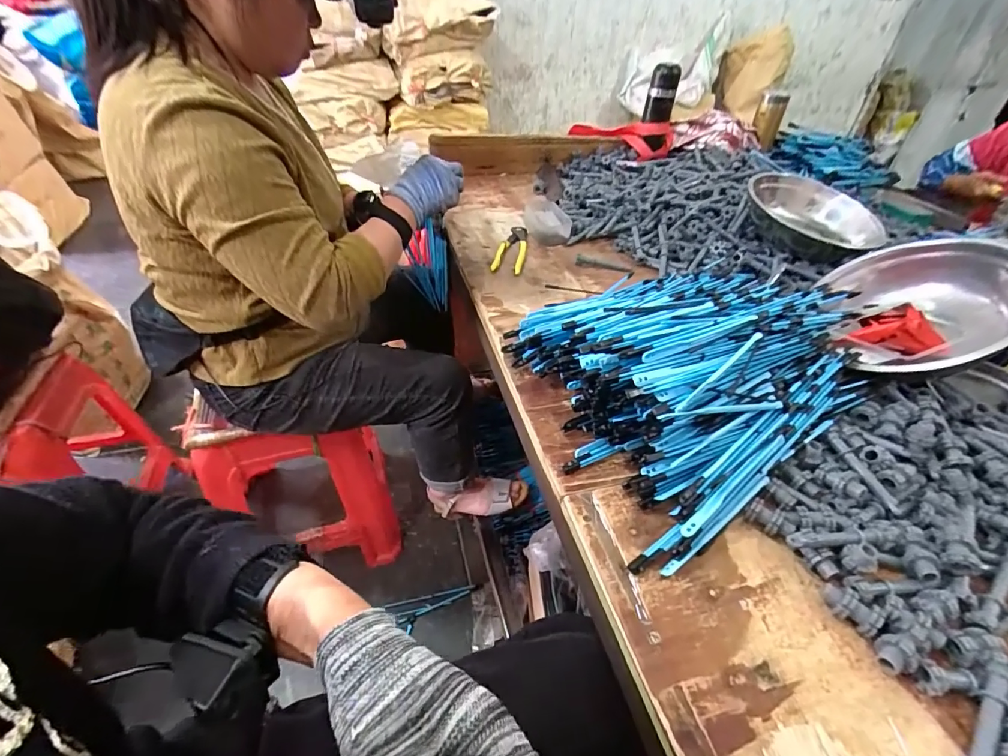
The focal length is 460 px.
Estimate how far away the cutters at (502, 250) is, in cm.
80.5
